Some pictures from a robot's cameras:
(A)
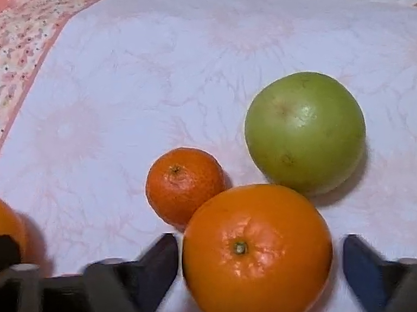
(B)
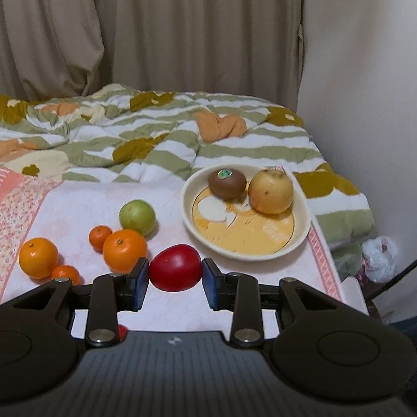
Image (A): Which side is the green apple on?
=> Right
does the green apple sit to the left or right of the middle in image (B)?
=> Left
